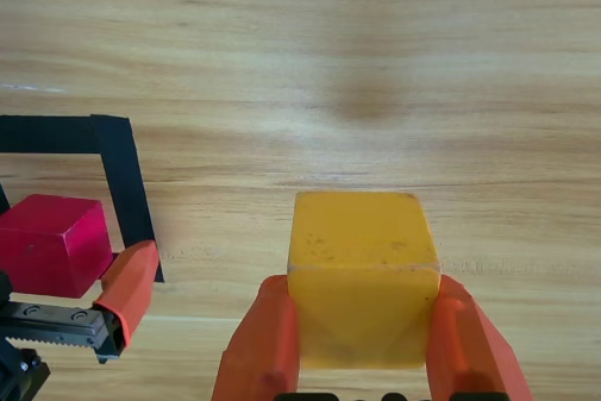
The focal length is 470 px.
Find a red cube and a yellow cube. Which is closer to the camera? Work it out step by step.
Red cube: at (49, 243), depth ≈ 22.9 cm
Yellow cube: at (363, 267), depth ≈ 12.5 cm
Comparison: 12.5 < 22.9
Closer: yellow cube
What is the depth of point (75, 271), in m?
0.241
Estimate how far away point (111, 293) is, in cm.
21.9
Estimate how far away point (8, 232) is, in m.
0.227
